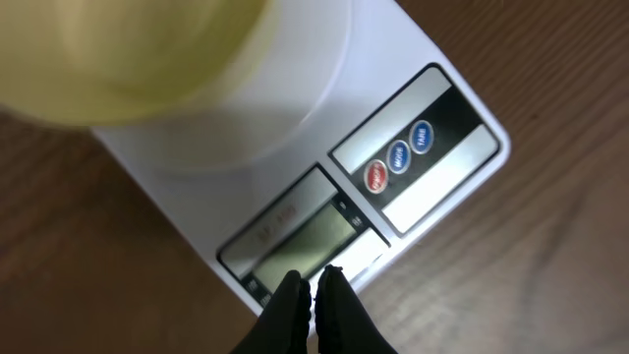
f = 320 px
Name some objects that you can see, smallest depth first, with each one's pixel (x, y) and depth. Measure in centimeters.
- yellow bowl: [63, 62], 12.4 cm
- white digital kitchen scale: [399, 139], 15.2 cm

